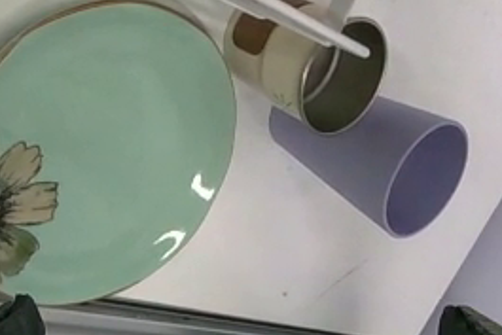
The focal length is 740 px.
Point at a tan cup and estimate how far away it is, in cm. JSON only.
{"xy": [258, 57], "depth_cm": 46.7}
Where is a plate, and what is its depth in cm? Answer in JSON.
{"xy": [103, 114], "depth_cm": 44.4}
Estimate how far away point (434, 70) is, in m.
0.68
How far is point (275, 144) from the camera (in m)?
0.58
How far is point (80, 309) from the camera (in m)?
0.52
